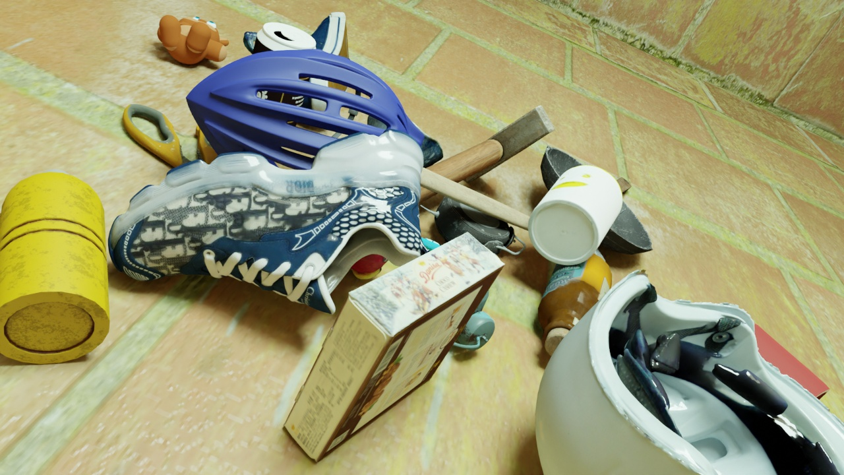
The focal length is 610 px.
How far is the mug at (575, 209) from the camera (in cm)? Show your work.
Edges: (609, 173), (543, 256)
Physical span ≈ 12.2 cm
Span in the image = sqrt((609 - 543)^2 + (256 - 173)^2) = 106 px
Distance from the camera = focal length * physical span / span in the image = 610 * 12.2 / 106 = 70.2 cm
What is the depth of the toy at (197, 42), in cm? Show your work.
Edges: (157, 36), (229, 42)
Physical span ≈ 10.0 cm
Span in the image = sqrt((229 - 157)^2 + (42 - 36)^2) = 72 px
Distance from the camera = focal length * physical span / span in the image = 610 * 10.0 / 72 = 84.7 cm
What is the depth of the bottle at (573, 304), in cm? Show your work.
Edges: (608, 265), (542, 340)
Physical span ≈ 10.8 cm
Span in the image = sqrt((608 - 542)^2 + (340 - 265)^2) = 100 px
Distance from the camera = focal length * physical span / span in the image = 610 * 10.8 / 100 = 65.9 cm
